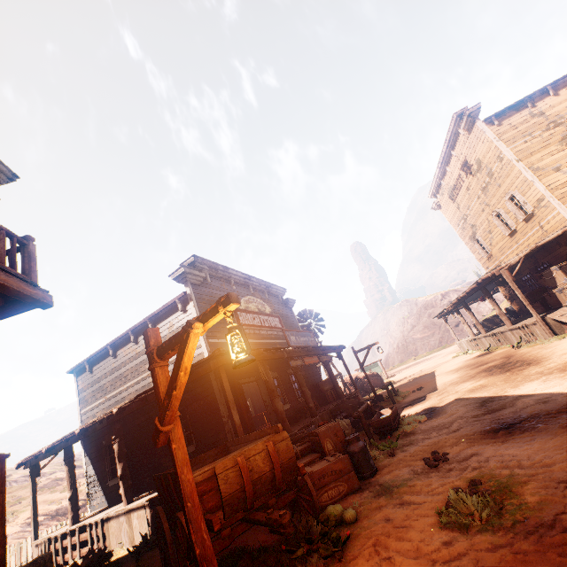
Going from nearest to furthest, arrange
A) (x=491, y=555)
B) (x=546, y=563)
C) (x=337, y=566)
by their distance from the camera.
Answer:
(x=546, y=563)
(x=491, y=555)
(x=337, y=566)

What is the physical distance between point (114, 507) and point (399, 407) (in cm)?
1116

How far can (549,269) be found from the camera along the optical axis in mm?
13219

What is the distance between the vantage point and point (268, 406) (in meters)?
12.0

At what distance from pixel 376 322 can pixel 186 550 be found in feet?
265

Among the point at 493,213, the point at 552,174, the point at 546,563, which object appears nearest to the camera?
the point at 546,563

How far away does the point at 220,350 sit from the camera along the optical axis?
24.5 ft

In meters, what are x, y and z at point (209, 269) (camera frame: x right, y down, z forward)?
(-3.45, -0.64, 13.20)

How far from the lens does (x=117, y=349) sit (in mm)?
12789

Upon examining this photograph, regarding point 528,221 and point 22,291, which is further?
point 528,221

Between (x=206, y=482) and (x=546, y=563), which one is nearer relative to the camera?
(x=546, y=563)

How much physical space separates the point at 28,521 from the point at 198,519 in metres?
32.2

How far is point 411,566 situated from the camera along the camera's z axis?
286cm

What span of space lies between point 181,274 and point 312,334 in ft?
24.3

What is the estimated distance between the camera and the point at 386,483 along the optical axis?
5.05m

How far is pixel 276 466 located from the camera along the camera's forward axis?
3.86 metres

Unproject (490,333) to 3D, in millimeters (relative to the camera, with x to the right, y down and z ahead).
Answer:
(12701, 3073, 17406)

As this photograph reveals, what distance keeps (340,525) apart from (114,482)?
11.2 m

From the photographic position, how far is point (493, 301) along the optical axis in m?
15.7

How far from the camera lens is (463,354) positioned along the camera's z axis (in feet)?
73.9

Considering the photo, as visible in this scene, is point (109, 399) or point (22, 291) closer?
point (22, 291)

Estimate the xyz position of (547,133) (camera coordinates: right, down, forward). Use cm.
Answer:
(1348, -766, 1445)

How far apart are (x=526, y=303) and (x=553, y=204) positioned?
207 inches
